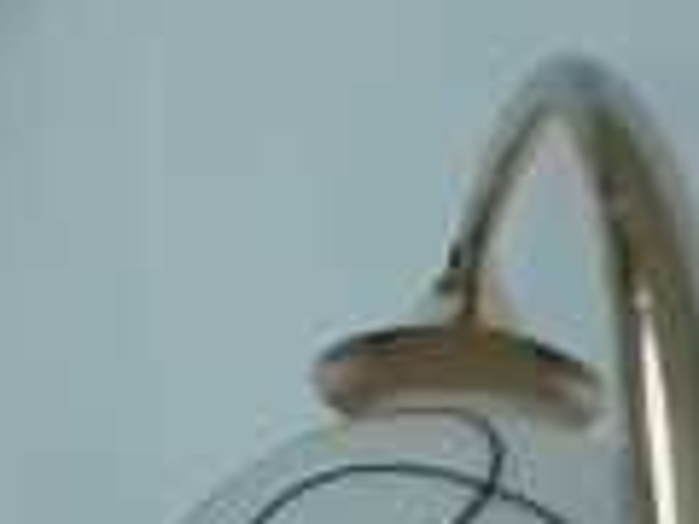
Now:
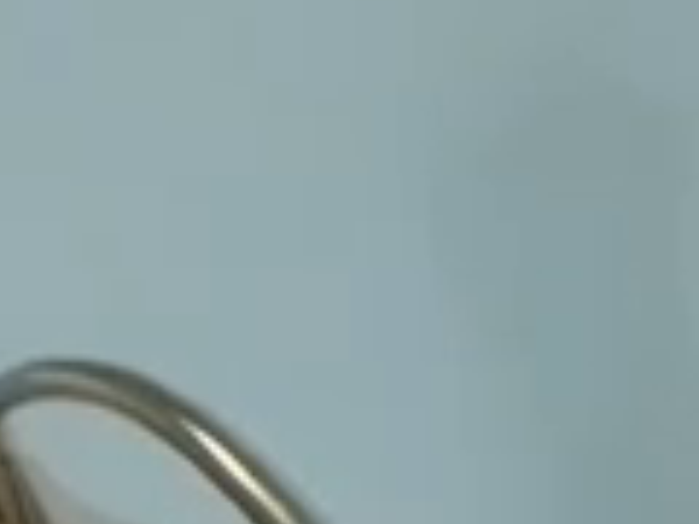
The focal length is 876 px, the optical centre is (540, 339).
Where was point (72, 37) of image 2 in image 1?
[149, 180]
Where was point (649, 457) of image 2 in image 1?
out of view
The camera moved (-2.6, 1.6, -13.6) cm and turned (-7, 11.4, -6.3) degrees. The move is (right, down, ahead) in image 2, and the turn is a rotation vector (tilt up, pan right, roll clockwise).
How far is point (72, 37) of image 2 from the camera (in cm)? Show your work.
In image 1: (149, 180)
Lens distortion: too large to triangulate
Depth ≈ 86.7 cm
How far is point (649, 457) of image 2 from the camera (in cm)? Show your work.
In image 1: out of view, so can't triangulate
Depth ≈ 60.2 cm
